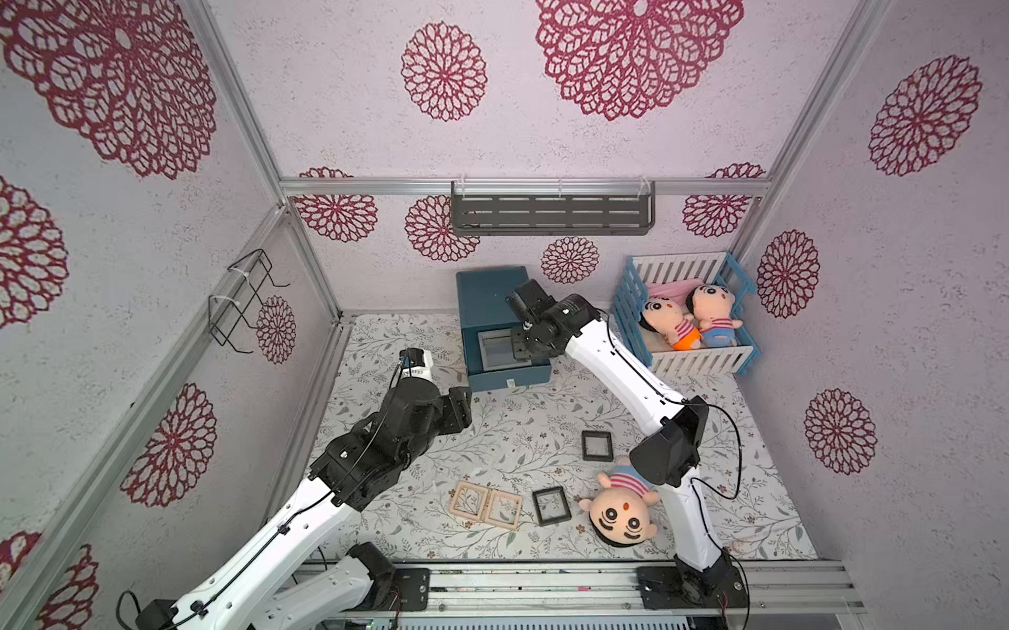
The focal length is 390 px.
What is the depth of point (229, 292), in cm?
75.7
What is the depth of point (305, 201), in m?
0.995
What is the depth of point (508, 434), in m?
0.971
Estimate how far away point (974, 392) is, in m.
0.567
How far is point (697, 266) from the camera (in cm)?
112.5
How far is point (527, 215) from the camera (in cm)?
96.1
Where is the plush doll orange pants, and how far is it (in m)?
(662, 316), 1.051 m
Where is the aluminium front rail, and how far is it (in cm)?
(460, 591), 76.7 cm
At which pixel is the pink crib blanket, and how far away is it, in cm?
(681, 289), 115.4 cm
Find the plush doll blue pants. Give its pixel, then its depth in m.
(711, 304), 1.039 m
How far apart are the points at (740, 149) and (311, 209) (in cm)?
105.9
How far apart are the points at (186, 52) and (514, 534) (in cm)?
109.4
